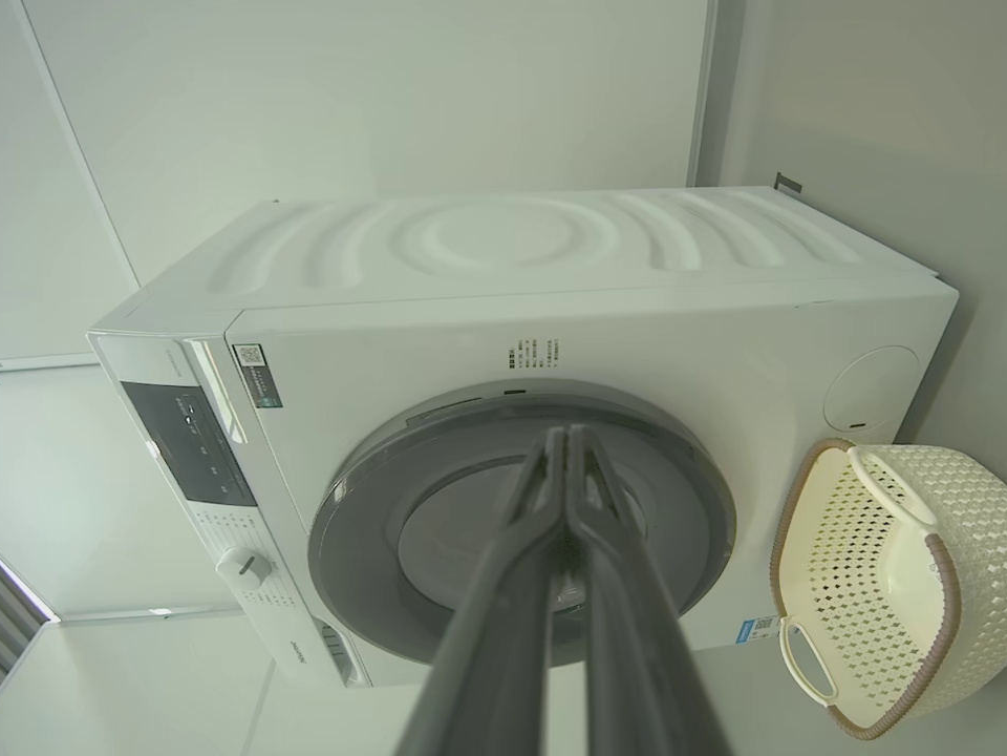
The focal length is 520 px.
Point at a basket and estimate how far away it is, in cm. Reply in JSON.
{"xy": [1005, 567], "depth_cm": 39.9}
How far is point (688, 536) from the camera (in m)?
0.570
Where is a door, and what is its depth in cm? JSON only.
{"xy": [363, 525], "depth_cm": 51.0}
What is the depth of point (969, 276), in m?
0.505
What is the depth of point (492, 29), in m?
0.833
